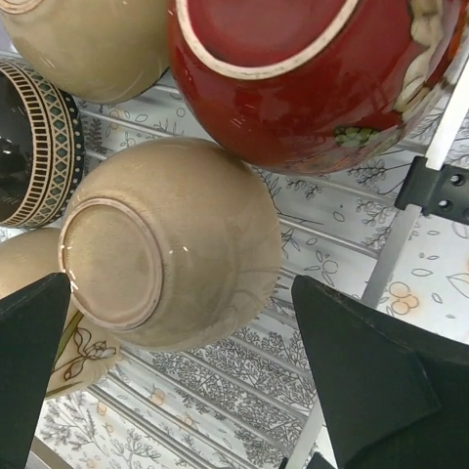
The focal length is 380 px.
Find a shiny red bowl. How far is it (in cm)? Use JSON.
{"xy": [310, 87], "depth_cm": 11.4}
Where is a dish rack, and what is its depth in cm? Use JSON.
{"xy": [401, 227], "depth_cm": 13.9}
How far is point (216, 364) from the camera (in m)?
0.270
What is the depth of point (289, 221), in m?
0.226
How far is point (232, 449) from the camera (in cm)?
27.5
